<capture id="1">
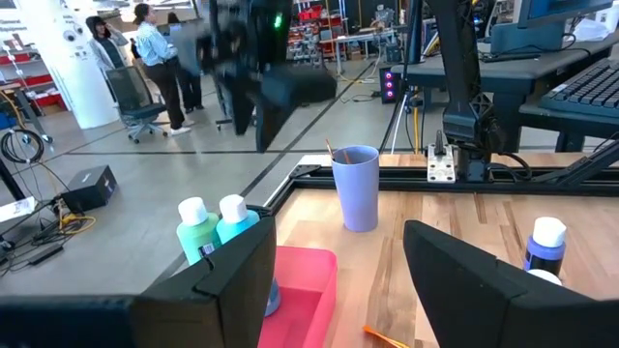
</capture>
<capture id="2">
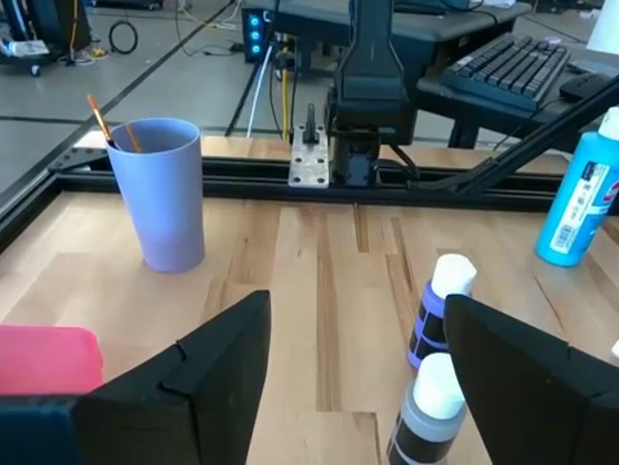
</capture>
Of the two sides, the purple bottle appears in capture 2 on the right.
